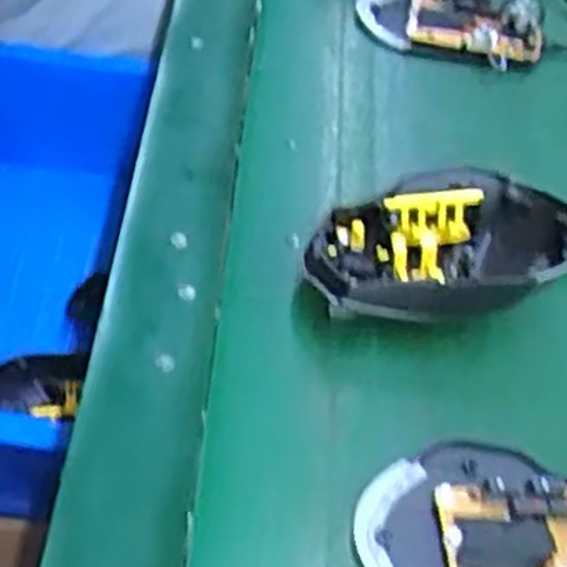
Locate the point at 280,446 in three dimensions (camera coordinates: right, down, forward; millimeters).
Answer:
(-1, 65, 371)

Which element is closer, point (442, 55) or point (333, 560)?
point (333, 560)

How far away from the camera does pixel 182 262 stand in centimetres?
42.2

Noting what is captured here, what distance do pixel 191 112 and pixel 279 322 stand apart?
0.144 metres

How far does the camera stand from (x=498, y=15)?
1.767 feet

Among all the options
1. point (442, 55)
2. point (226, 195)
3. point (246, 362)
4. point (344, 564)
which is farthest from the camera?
point (442, 55)

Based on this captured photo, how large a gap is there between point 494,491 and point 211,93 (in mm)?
265

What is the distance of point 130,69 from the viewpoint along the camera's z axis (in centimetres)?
80.3

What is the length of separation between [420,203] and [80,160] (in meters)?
0.538

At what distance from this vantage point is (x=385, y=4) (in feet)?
1.839

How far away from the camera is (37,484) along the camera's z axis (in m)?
0.662

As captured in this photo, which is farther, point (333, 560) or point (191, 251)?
point (191, 251)

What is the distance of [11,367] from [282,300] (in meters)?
0.321

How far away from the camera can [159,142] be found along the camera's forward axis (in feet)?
1.570

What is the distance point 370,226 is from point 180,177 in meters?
0.103

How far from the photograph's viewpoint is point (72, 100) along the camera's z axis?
83.4cm

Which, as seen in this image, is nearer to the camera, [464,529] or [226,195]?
[464,529]

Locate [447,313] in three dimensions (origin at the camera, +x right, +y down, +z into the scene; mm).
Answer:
(69, 13, 395)

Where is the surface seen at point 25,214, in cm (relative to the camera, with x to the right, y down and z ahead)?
(-26.5, -7.1, 92.5)

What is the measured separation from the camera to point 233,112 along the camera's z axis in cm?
49.6

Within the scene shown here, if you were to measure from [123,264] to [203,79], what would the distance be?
14.2cm

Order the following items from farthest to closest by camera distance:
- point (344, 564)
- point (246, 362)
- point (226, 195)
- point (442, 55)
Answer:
point (442, 55) → point (226, 195) → point (246, 362) → point (344, 564)

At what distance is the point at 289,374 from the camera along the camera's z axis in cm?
40.0
